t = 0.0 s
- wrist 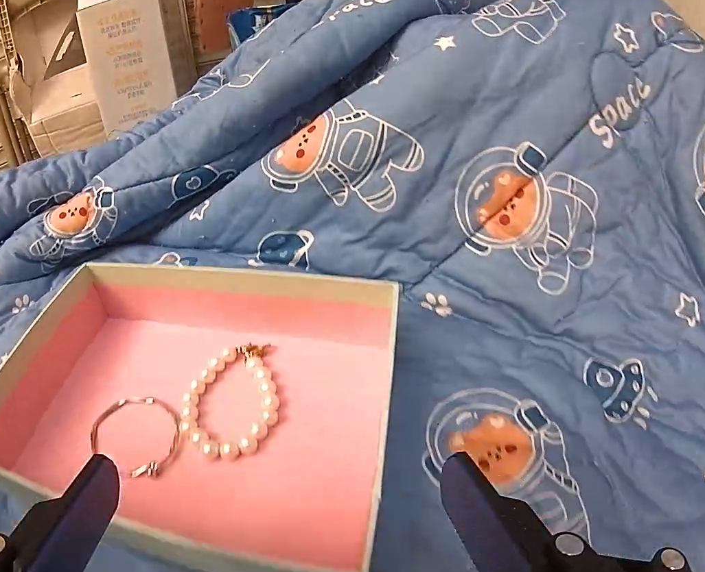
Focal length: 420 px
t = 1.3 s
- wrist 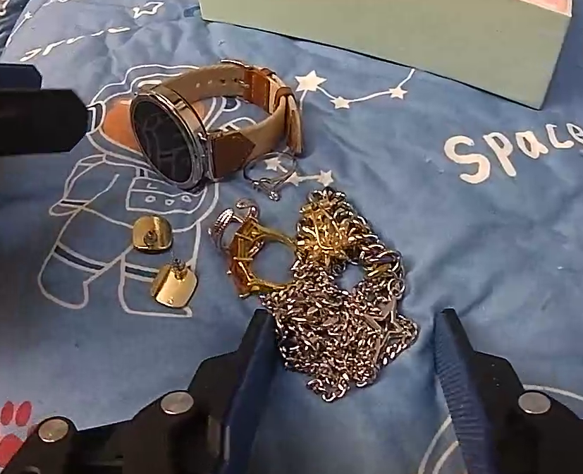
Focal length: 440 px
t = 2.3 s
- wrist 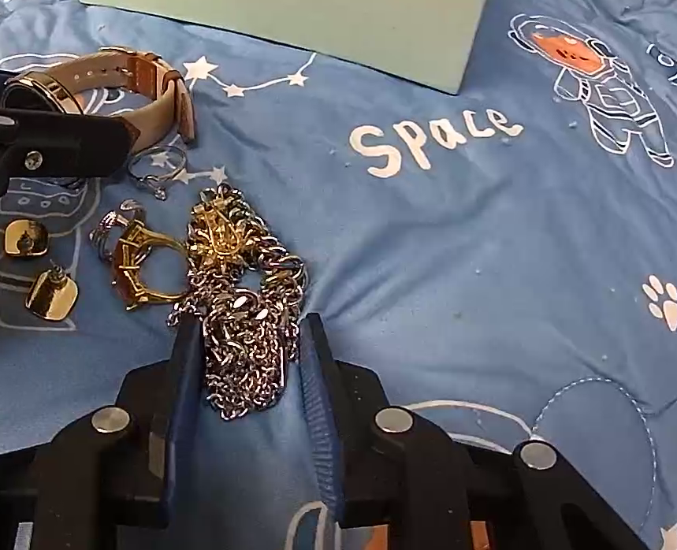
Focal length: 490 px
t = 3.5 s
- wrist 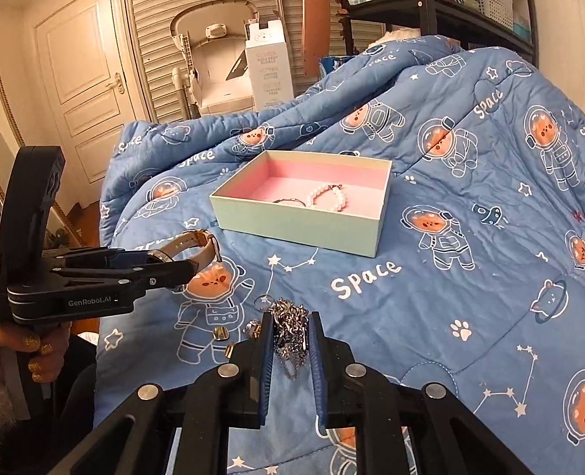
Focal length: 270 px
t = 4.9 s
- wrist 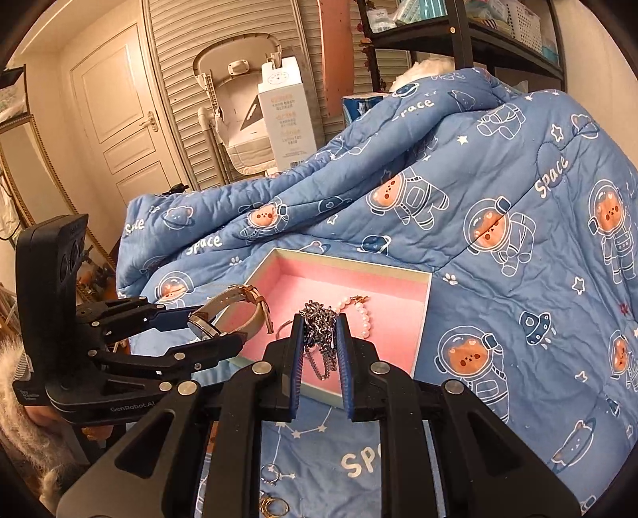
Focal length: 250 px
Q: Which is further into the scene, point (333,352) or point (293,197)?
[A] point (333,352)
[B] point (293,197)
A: [B] point (293,197)
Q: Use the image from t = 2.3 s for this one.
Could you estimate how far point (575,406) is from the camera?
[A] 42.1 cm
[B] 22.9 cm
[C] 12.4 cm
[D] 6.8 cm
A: [C] 12.4 cm
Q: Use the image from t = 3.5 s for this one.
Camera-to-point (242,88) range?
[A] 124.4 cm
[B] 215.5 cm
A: [A] 124.4 cm
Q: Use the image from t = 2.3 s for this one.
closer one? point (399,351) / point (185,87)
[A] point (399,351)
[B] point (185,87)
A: [A] point (399,351)
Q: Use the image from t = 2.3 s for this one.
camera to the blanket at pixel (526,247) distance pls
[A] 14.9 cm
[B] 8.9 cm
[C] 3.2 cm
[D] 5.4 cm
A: [A] 14.9 cm
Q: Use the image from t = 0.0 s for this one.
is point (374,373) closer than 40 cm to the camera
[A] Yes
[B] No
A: [A] Yes
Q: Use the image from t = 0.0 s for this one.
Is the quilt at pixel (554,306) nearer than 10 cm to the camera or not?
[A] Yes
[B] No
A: [B] No
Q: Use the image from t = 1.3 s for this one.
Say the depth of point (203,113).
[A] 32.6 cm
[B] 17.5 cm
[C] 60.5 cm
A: [B] 17.5 cm
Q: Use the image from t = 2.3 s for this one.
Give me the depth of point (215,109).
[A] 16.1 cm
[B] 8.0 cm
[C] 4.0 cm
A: [A] 16.1 cm
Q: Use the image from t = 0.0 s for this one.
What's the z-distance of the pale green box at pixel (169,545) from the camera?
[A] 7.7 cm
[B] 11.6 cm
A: [B] 11.6 cm
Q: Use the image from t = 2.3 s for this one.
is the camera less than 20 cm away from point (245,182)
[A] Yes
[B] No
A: [A] Yes
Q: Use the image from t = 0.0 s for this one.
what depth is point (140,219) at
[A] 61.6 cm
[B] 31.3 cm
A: [B] 31.3 cm
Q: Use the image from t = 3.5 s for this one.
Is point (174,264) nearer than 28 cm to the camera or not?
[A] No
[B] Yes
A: [B] Yes
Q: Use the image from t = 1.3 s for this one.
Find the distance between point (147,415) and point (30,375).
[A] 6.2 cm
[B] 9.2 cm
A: [A] 6.2 cm
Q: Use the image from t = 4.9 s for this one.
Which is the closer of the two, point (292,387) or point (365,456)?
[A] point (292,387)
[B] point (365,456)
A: [A] point (292,387)
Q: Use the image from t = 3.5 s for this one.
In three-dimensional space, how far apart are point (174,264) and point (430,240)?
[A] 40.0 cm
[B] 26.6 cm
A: [B] 26.6 cm
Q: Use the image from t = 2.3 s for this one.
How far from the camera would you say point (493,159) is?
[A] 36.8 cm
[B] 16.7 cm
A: [B] 16.7 cm
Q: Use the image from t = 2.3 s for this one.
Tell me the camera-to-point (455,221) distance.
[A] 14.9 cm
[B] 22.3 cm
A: [A] 14.9 cm
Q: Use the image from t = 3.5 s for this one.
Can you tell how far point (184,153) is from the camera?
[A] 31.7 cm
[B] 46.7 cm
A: [B] 46.7 cm
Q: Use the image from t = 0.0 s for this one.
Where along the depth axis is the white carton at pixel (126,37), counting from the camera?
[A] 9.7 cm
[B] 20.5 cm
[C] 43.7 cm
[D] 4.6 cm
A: [C] 43.7 cm
